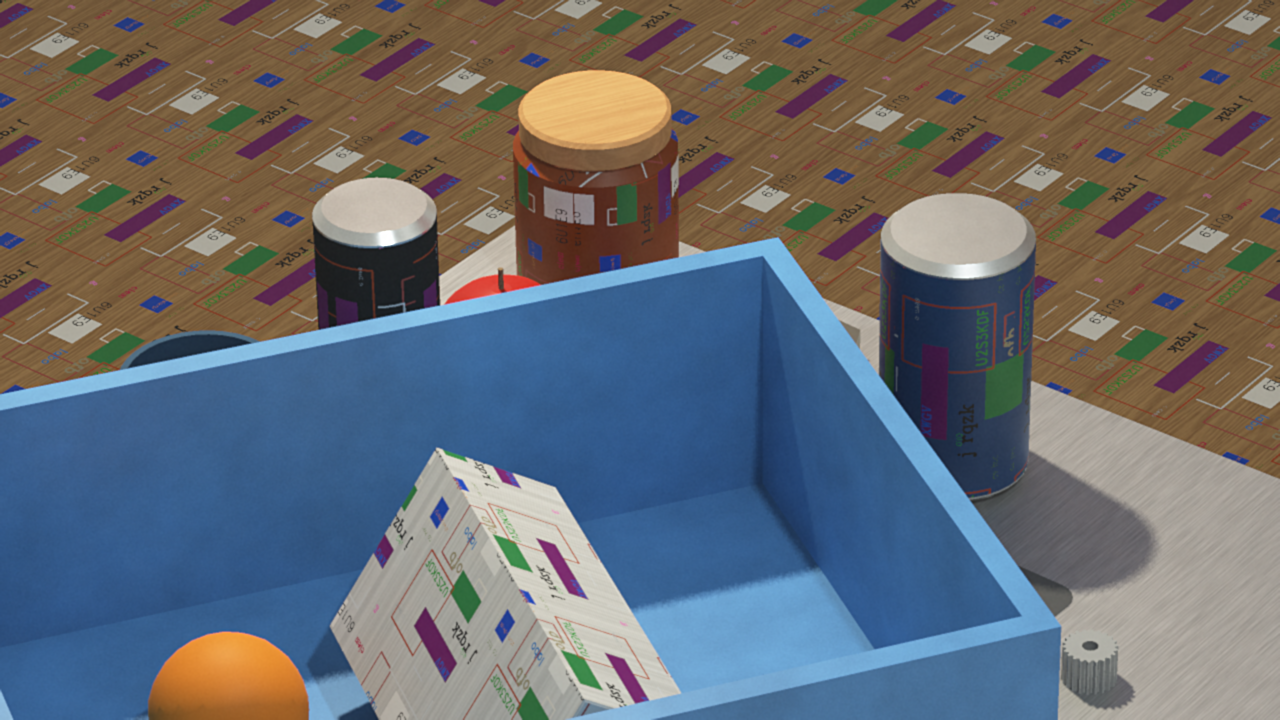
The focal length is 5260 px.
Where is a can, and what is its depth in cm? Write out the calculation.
Location: (961, 332)
Opposite edges: (879, 344), (1031, 349)
Size in the image = sqrt((1031 - 879)^2 + (349 - 344)^2) = 152 px
True size: about 6.5 cm
Depth = focal length * true size / size in the image = 5260 * 6.5 / 152 = 224.9 cm
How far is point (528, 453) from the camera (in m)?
2.238
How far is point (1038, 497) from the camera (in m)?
2.285
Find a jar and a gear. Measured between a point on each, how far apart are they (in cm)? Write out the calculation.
Jar: pixel (594, 177), depth: about 236.4 cm
Gear: pixel (1089, 662), depth: about 215.6 cm
Offset in the image plane: about 29.1 cm
Depth offset = 236.4 - 215.6 = 20.8 cm
Straight-line distance = sqrt(offset in the image plane^2 + depth offset^2) = sqrt(29.1^2 + 20.8^2) = 35.8 cm
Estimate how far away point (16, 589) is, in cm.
218.4
